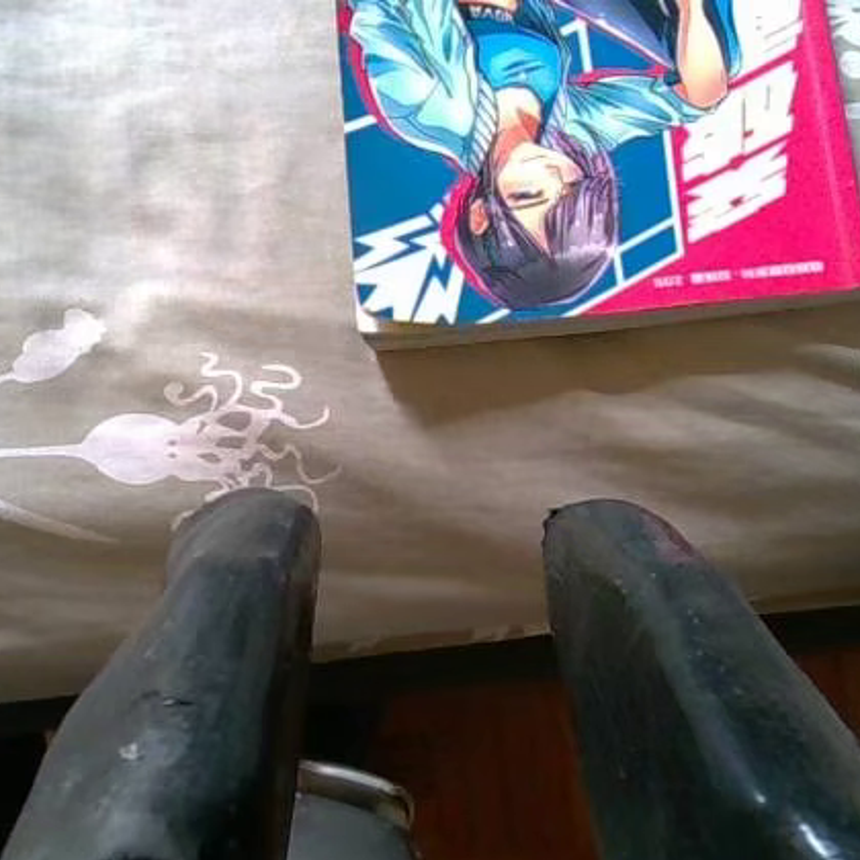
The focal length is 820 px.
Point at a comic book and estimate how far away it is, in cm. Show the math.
Location: (598, 146)
Opposite edges: (346, 174), (844, 140)
Apparent span = sqrt((844 - 346)^2 + (174 - 140)^2) = 499 px
Physical span ≈ 14.5 cm
Depth = focal length * physical span / apparent span = 820 * 14.5 / 499 = 23.8 cm
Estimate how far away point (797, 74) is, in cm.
23.9
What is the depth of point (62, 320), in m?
0.254
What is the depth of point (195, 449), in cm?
25.6
